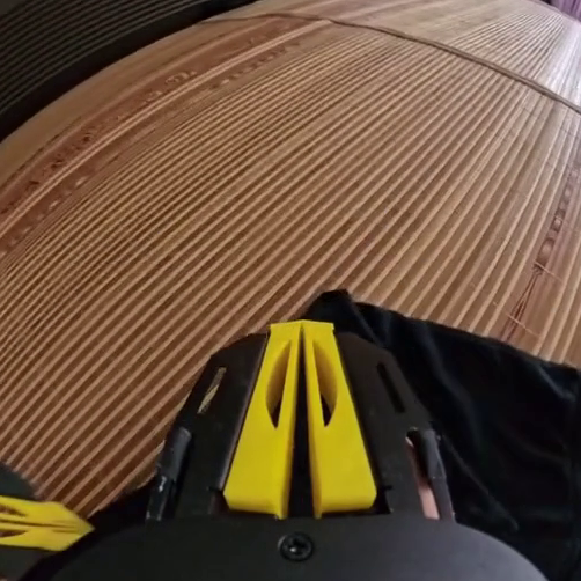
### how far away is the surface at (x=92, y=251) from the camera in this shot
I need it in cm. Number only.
38.6

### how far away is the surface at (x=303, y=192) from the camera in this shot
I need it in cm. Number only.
38.8

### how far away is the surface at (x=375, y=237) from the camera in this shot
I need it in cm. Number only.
34.4

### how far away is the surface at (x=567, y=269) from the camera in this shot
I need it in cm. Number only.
29.4

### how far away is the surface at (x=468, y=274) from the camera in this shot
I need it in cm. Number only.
31.1

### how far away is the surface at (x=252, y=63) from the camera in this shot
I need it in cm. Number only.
57.2

